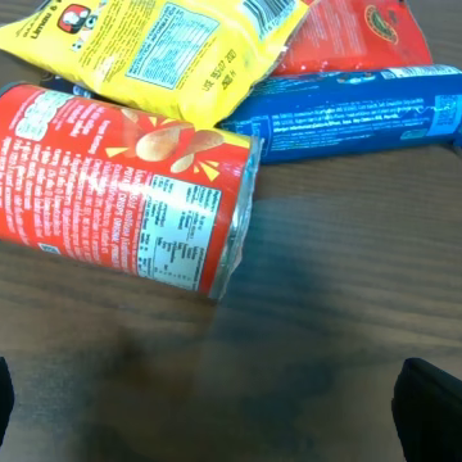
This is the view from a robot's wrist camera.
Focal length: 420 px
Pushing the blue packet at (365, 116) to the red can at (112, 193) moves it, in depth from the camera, closer
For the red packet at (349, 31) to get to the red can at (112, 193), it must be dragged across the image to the left.
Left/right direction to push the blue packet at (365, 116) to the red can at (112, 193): left.
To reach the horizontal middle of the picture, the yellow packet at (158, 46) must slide right.
